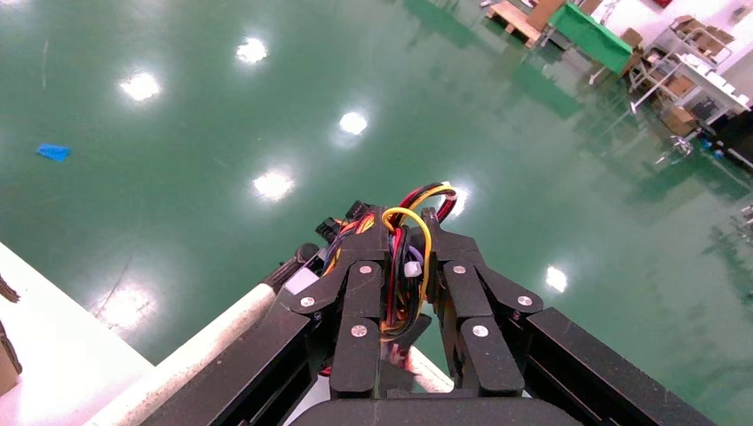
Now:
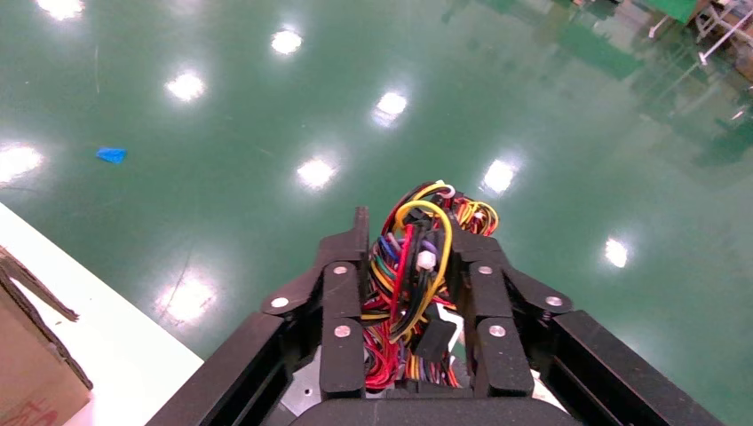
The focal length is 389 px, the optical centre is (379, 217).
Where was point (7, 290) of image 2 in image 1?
out of view
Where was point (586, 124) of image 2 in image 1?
[531, 157]
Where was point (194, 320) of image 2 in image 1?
[130, 324]
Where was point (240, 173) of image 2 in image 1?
[191, 180]
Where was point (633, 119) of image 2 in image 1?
[573, 156]
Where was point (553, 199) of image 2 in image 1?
[496, 224]
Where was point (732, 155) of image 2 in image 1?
[656, 195]
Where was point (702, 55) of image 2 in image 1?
[633, 104]
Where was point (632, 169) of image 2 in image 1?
[570, 201]
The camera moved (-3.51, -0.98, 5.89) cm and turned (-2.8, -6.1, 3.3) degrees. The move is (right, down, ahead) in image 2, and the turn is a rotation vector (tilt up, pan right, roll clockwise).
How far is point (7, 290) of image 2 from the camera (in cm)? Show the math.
Match in image 1: out of view, so can't triangulate
Depth by eye ≈ 24.7 cm
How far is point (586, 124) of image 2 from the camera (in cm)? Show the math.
Match in image 1: (531, 157)
Lens distortion: small
Corrected for the turn = (531, 157) rotated by (2.8, 6.1, -3.3) degrees = (578, 123)
Shift in x = 578 − 586 = -8 px, too small to triangulate
Depth by eye ≈ 296.8 cm
